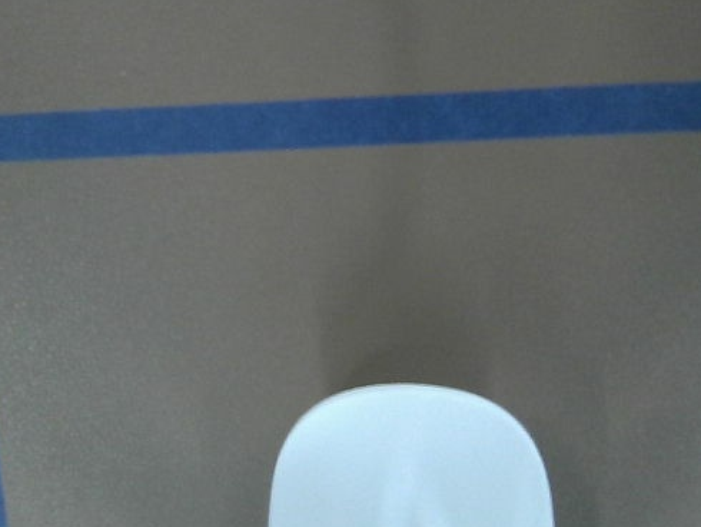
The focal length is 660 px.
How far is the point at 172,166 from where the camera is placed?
15.2 centimetres

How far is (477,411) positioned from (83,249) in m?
0.10

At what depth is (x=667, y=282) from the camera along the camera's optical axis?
15.5 centimetres

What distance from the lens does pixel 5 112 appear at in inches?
5.89

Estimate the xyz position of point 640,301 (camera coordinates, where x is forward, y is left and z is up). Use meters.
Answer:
(0.157, -0.068, -0.009)

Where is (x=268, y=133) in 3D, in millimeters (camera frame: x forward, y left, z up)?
(149, 19, 29)

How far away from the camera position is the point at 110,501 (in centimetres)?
16.8

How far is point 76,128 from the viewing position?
15.0 cm

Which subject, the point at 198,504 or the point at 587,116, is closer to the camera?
the point at 587,116

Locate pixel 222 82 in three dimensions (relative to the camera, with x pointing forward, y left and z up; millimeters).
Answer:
(147, 29, 40)

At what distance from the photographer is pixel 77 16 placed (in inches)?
5.69

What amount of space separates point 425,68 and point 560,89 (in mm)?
30

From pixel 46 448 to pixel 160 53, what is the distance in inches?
3.95

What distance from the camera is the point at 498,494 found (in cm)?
14.7

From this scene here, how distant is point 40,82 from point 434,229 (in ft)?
0.31

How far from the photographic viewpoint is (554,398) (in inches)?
6.40

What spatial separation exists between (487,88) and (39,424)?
0.13 m

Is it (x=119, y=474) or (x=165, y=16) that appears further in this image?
(x=119, y=474)

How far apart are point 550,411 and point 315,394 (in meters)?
0.06

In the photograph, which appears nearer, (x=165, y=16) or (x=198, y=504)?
(x=165, y=16)

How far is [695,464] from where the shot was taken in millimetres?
166
